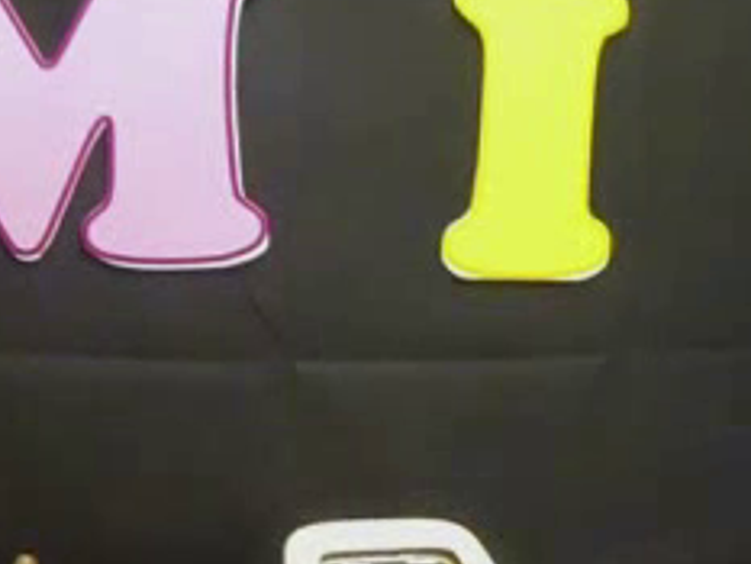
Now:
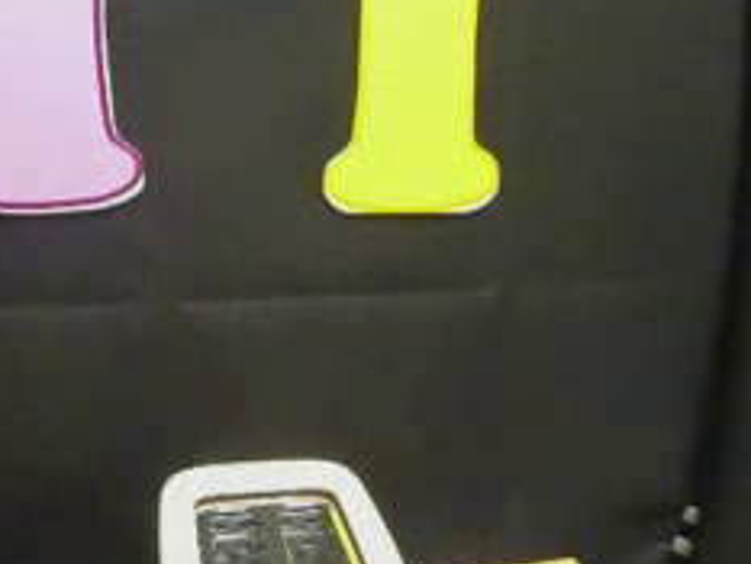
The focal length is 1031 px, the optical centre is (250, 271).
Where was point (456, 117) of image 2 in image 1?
[571, 187]
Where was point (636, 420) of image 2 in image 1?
[735, 486]
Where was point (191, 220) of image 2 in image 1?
[313, 281]
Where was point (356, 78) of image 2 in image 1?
[476, 146]
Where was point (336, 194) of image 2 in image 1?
[454, 260]
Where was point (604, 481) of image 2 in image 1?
[702, 545]
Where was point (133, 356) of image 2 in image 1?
[255, 412]
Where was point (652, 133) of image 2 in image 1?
out of view
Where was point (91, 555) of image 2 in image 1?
out of view
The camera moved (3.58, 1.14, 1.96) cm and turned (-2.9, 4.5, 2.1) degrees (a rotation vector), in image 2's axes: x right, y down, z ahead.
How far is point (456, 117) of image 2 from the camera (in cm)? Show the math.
In image 1: (571, 187)
Lens distortion: too large to triangulate
Estimated depth ~ 92.4 cm
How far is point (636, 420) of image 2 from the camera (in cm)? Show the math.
In image 1: (735, 486)
Lens distortion: too large to triangulate
Estimated depth ~ 102.5 cm
